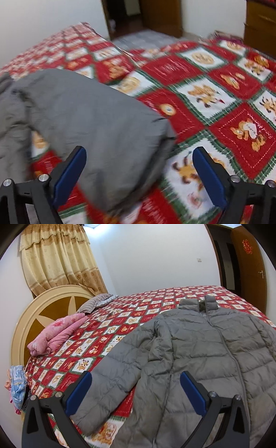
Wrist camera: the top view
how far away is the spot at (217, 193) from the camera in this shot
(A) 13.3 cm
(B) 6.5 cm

(B) 6.5 cm

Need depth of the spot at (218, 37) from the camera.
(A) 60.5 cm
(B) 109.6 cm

(B) 109.6 cm

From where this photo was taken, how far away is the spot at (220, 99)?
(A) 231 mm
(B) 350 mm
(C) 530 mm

(A) 231 mm

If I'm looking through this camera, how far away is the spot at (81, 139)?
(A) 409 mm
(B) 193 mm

(B) 193 mm

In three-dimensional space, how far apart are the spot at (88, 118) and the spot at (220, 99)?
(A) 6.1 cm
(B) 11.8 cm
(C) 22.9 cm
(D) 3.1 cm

(C) 22.9 cm

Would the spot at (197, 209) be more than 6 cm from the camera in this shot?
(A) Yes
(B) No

(A) Yes

